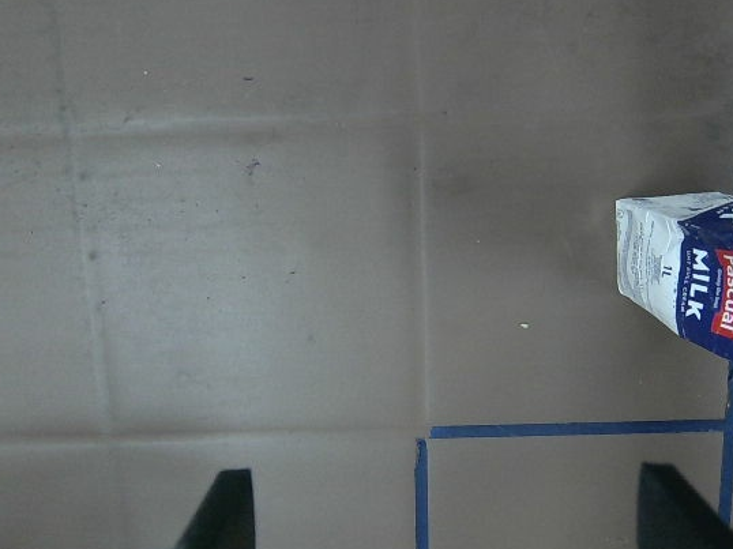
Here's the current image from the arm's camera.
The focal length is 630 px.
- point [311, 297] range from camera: 474 mm
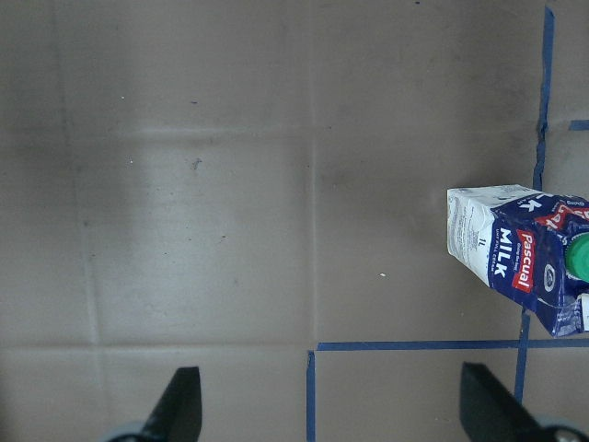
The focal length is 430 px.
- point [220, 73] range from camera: 426 mm
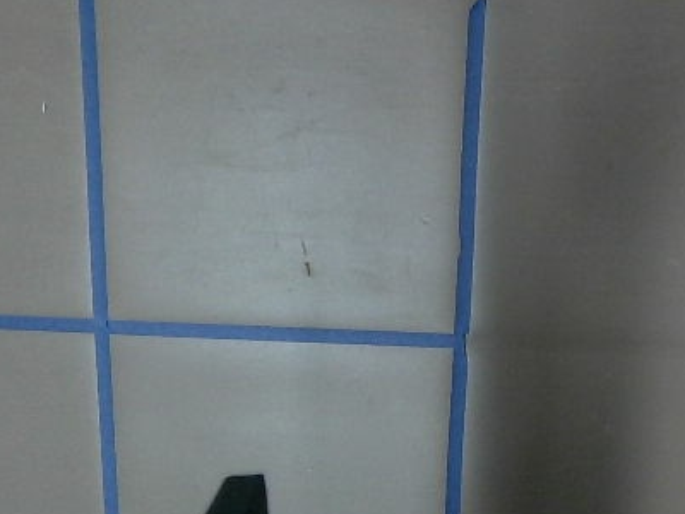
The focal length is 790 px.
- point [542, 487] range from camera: 526 mm
